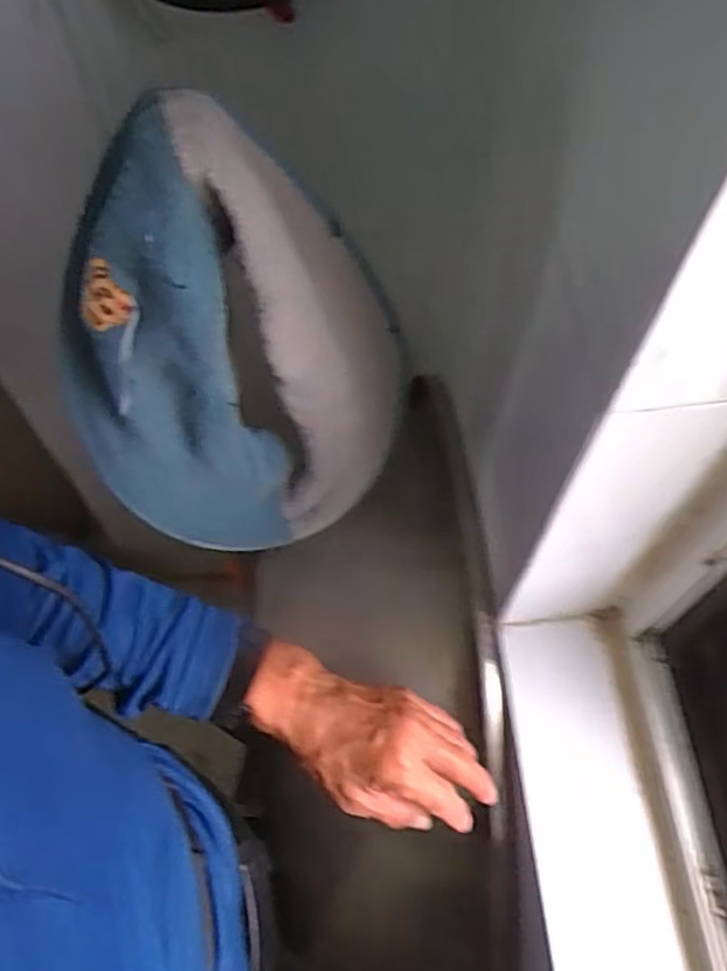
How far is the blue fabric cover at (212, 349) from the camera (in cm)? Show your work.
Opposite edges: (203, 94), (203, 549)
Real size ≈ 30.8 cm
Size in the image = 549 - 94 = 455 px
Focal length ≈ 740 px
Depth = focal length · real size / size in the image = 740 · 30.8 / 455 = 50.1 cm
